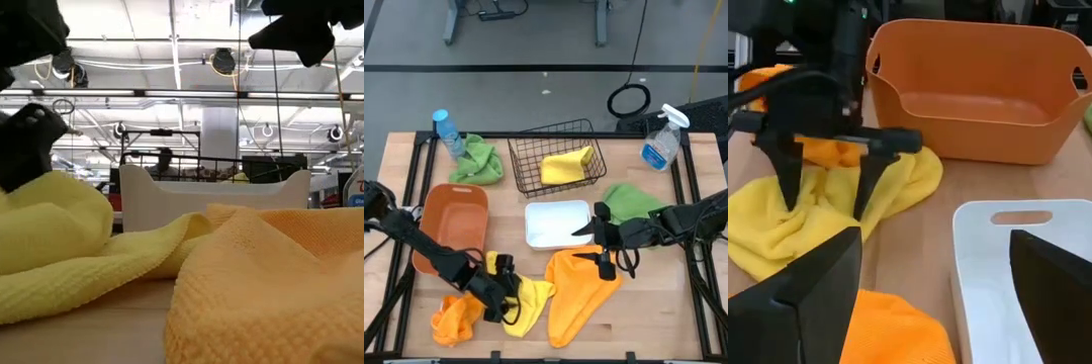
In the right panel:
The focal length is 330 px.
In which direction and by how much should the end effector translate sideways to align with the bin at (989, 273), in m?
0.067 metres right

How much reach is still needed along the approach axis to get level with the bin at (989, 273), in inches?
6.7 inches

